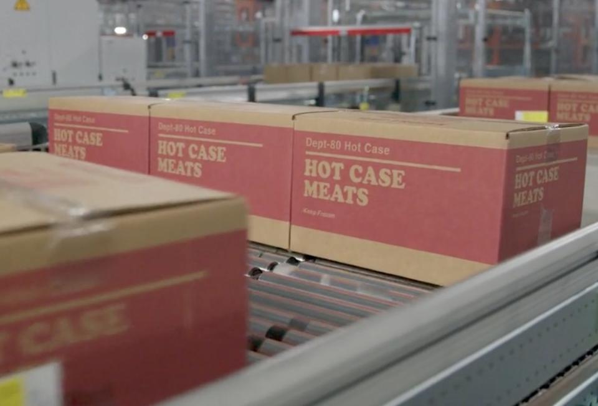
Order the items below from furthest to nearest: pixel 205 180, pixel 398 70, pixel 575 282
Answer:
pixel 398 70, pixel 205 180, pixel 575 282

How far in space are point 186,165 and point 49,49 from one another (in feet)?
12.6

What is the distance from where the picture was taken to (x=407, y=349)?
2.87 ft

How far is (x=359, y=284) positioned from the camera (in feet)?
4.44

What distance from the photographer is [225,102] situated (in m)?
1.75

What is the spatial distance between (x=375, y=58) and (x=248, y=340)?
7275 mm

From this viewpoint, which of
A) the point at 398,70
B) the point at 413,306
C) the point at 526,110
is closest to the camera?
the point at 413,306

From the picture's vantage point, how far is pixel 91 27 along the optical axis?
527cm

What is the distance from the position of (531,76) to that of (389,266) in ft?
22.8

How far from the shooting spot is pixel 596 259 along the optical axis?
133 cm

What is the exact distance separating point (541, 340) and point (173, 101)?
952 mm

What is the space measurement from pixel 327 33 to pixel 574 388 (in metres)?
5.79

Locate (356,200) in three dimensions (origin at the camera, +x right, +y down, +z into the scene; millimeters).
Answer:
(106, -5, 1393)

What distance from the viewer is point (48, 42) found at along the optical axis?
5.03m

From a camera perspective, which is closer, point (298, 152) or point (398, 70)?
point (298, 152)

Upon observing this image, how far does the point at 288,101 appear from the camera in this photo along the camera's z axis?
4.59m

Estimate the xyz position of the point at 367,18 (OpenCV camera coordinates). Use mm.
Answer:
(731, -1961, 8062)

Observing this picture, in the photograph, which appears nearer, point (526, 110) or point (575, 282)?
point (575, 282)

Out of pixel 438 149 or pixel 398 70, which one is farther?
pixel 398 70

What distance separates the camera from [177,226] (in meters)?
0.76

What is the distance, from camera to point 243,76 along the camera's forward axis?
786 cm

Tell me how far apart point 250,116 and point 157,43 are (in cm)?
833

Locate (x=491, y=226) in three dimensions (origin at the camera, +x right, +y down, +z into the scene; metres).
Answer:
(0.31, 0.04, 1.24)
